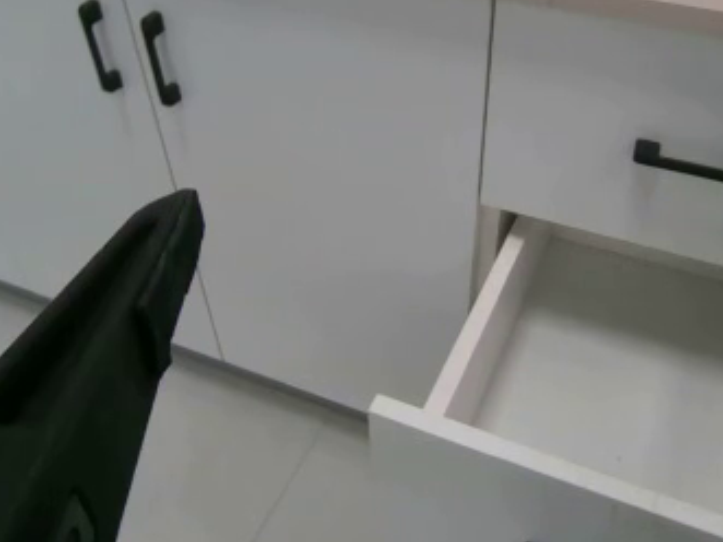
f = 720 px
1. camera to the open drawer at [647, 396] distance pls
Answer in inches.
29.2 inches
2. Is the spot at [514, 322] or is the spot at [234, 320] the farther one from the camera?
the spot at [234, 320]
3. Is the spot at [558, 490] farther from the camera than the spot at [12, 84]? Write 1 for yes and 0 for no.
0
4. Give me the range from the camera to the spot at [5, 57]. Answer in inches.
34.5 inches
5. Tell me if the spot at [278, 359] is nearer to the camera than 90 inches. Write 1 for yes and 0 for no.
1
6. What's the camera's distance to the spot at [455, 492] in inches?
21.5 inches
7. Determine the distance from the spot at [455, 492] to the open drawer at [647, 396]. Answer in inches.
12.0 inches
